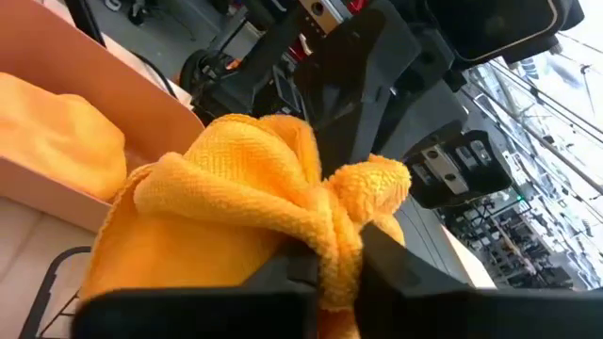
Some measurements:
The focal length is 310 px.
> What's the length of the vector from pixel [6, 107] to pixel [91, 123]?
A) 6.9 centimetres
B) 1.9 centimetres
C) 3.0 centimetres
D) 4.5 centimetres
A
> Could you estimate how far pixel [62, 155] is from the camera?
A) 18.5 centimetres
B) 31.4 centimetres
B
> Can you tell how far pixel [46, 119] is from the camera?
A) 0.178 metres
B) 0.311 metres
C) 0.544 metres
B
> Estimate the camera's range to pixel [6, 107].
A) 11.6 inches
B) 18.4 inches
A
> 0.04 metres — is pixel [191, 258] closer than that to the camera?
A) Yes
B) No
B
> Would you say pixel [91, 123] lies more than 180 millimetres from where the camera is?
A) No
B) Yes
B
